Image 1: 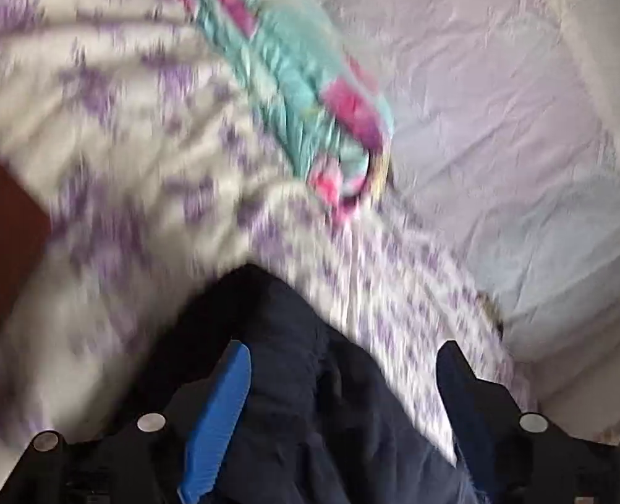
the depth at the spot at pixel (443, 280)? 82.8 cm
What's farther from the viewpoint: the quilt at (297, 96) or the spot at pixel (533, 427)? The quilt at (297, 96)
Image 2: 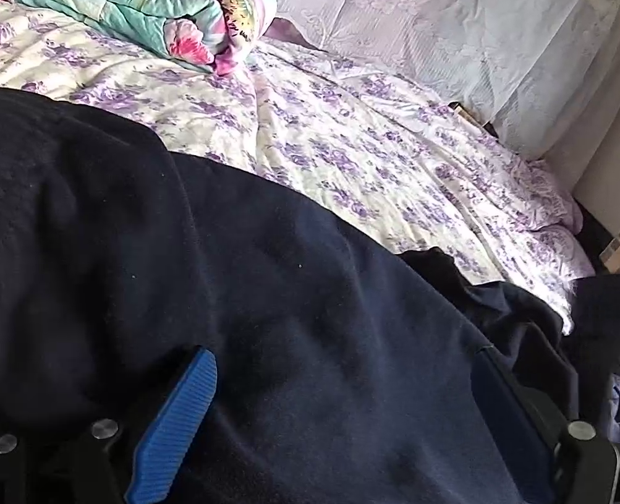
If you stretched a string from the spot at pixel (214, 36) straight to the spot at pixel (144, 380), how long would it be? 38.9 cm
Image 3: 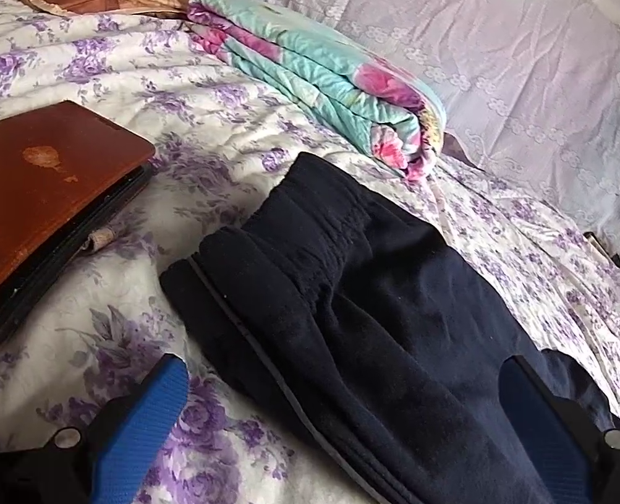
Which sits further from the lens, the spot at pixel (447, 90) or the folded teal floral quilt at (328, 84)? The spot at pixel (447, 90)
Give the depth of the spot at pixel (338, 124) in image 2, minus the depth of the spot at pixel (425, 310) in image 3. 39.2 cm
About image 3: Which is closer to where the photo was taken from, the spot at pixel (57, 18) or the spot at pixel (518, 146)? The spot at pixel (57, 18)
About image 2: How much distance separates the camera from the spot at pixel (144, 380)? 9.7 cm
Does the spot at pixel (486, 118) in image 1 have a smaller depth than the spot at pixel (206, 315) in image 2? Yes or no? No
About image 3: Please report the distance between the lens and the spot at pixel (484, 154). 83.7 cm
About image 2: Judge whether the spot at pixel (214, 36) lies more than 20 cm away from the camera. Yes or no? Yes
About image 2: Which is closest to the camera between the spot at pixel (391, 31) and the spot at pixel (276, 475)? The spot at pixel (276, 475)
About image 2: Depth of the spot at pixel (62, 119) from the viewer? 11.7 cm
